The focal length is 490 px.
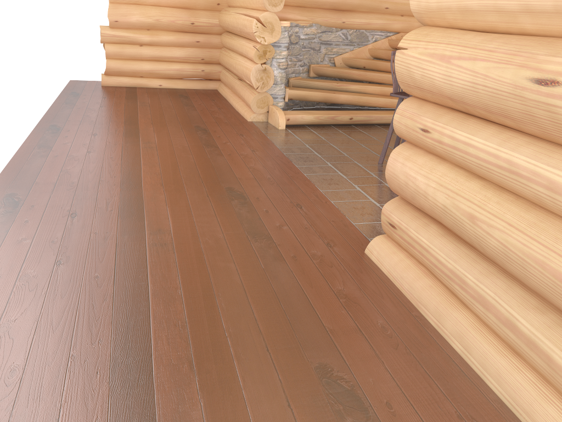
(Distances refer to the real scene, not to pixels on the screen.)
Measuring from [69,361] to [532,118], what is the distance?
247cm

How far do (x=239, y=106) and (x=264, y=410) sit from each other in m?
6.70

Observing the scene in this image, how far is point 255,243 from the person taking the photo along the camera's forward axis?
3725mm

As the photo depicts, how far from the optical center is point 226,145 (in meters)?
6.28

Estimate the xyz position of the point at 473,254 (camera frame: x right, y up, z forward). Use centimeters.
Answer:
(109, -25, 277)

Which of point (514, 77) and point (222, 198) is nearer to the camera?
point (514, 77)

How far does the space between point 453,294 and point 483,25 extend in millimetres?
1536

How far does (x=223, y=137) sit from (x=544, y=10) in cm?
483

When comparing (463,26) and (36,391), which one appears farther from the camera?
(463,26)

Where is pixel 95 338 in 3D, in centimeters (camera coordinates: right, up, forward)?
(-97, -67, 255)

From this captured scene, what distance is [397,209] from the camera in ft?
11.4

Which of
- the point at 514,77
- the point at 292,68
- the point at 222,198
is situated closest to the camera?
the point at 514,77

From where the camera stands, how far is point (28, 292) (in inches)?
114

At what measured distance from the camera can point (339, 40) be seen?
8.89m

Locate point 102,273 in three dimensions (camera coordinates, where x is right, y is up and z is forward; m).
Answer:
(-1.16, -0.40, 3.16)

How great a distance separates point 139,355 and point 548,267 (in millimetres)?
1962

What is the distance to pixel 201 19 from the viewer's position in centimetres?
970

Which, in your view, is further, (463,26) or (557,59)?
(463,26)

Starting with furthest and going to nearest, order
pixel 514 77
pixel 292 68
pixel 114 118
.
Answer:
pixel 292 68, pixel 114 118, pixel 514 77

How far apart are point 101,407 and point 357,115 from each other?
6.44 meters

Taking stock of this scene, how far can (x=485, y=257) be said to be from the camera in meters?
2.72

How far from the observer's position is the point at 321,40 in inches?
347

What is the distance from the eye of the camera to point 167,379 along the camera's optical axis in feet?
7.58
